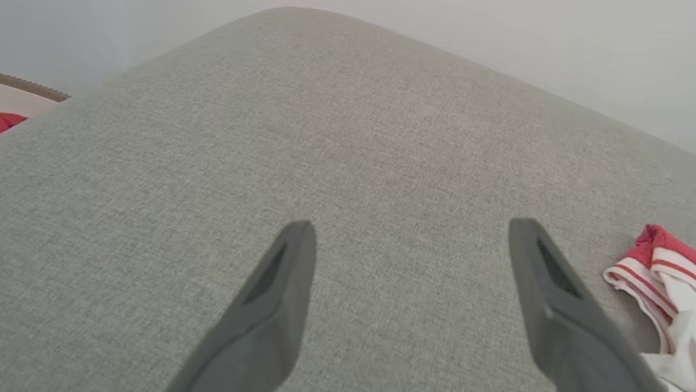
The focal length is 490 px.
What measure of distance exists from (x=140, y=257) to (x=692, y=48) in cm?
61.6

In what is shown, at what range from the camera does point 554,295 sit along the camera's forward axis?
0.259 feet

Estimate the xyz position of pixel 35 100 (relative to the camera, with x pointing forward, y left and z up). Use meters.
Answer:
(0.678, 0.406, 0.126)

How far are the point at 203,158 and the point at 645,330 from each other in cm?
25.5

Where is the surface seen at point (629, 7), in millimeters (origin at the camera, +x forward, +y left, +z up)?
(525, -333, 224)

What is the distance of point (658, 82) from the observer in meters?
0.562

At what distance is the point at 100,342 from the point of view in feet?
0.688

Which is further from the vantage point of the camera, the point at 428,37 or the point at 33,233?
the point at 428,37

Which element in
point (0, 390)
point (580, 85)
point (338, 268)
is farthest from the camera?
point (580, 85)

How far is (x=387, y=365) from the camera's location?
8.47 inches

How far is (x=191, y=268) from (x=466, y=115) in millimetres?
222

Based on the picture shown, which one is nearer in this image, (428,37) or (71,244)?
(71,244)

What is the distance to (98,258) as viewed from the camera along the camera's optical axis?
9.20 inches

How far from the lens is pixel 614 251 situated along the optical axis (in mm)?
274

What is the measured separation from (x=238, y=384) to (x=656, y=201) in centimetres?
33.4

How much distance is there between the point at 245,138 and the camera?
11.91 inches

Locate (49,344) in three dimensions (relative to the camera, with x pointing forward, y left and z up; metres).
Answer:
(0.206, 0.114, -0.057)

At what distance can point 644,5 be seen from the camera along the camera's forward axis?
518 millimetres

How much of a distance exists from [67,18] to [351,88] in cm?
60.0

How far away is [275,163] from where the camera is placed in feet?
0.948

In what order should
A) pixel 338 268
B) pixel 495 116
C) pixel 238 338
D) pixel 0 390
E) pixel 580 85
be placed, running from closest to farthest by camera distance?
pixel 238 338, pixel 0 390, pixel 338 268, pixel 495 116, pixel 580 85

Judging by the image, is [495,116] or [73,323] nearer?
[73,323]

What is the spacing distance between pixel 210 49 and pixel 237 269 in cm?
21.6
